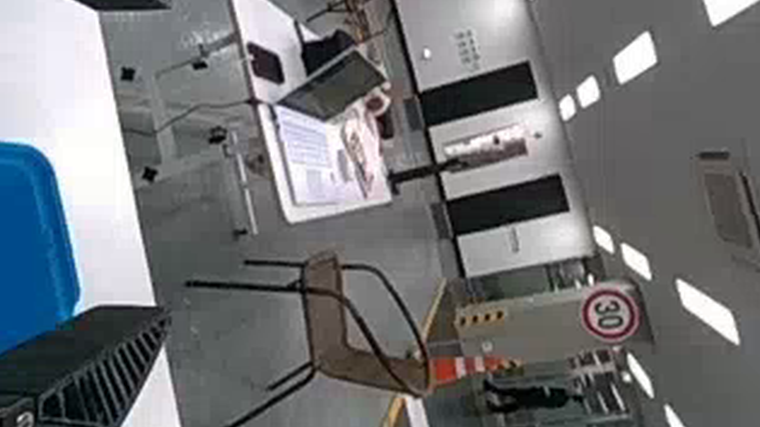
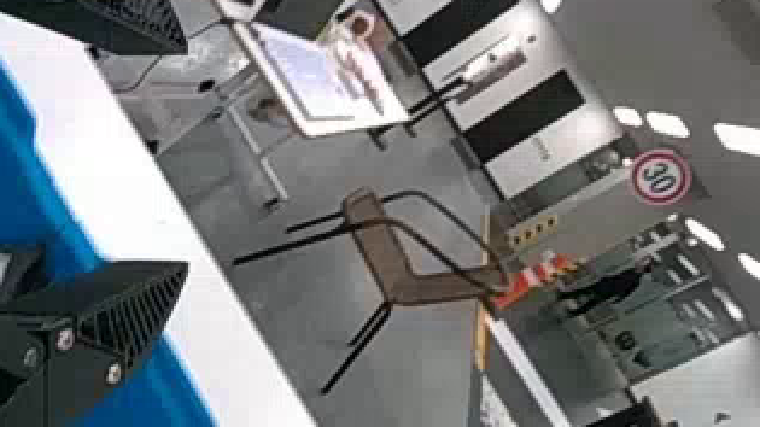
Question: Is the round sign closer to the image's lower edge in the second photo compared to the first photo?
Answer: no

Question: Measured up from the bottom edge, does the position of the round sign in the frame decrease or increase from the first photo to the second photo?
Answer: increase

